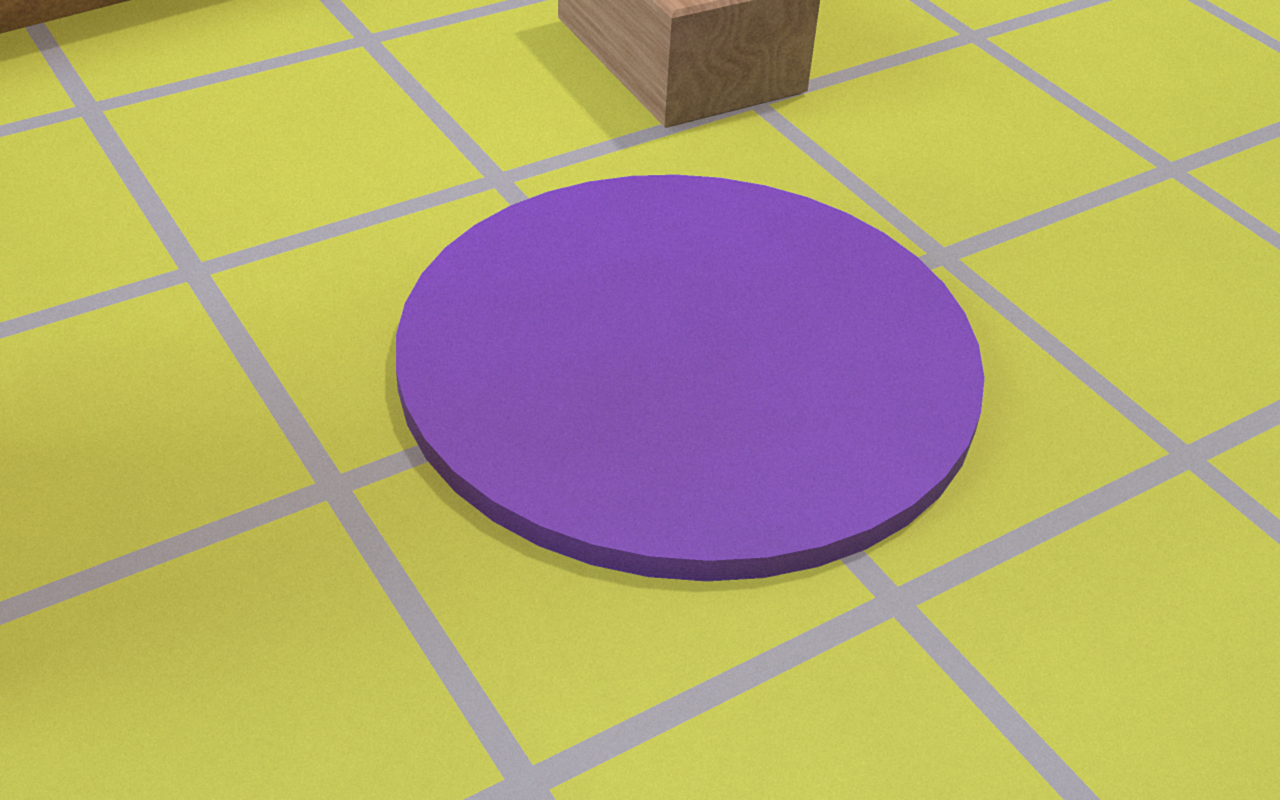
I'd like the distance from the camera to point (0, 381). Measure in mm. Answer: 213 mm, roughly.
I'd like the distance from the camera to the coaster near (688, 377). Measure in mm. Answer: 215 mm, roughly.
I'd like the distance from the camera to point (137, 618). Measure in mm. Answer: 183 mm, roughly.
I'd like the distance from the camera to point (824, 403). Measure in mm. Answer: 212 mm, roughly.
